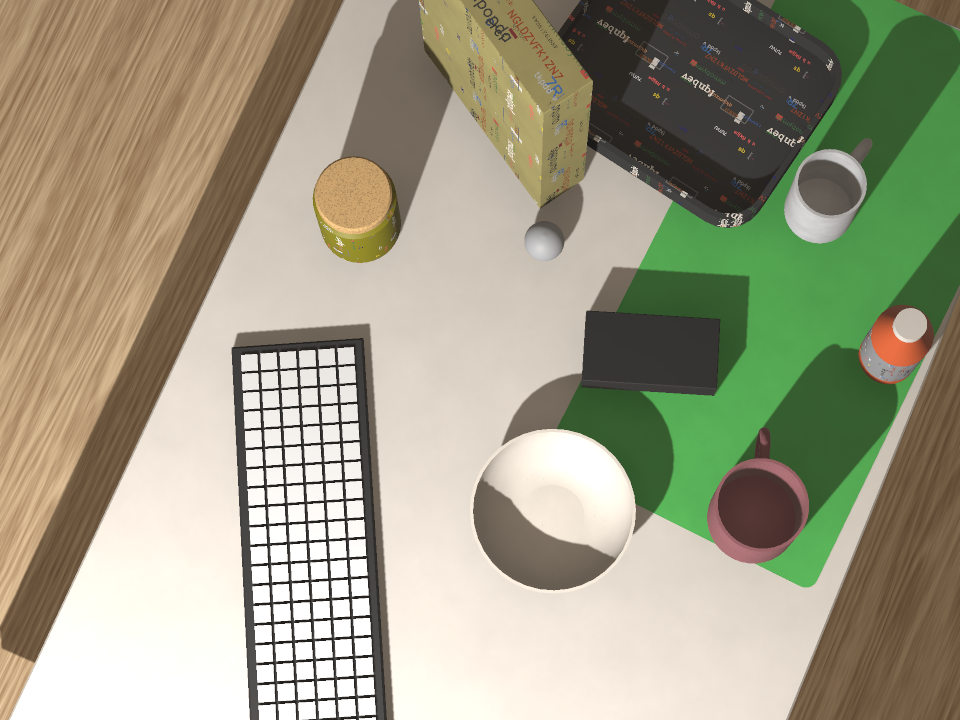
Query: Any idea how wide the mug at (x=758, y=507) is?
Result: 0.09 m.
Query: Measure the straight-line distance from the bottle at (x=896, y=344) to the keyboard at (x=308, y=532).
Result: 0.59 m.
